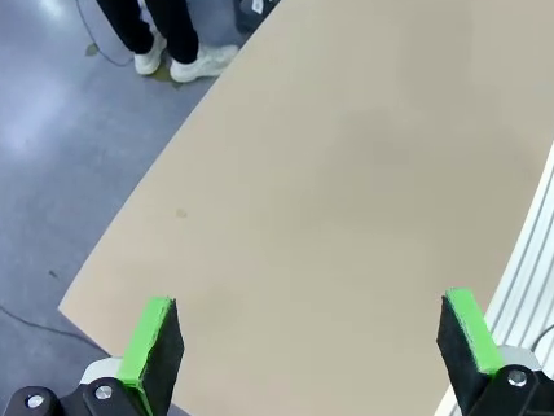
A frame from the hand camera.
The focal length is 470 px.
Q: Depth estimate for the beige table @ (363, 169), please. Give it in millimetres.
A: 750 mm
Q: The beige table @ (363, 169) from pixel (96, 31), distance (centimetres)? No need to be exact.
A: 199 cm
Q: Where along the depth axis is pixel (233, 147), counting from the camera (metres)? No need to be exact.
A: 0.80 m
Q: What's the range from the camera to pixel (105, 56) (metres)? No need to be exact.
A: 2.12 m
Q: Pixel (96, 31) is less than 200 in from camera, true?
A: yes
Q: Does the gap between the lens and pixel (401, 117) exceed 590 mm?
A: yes
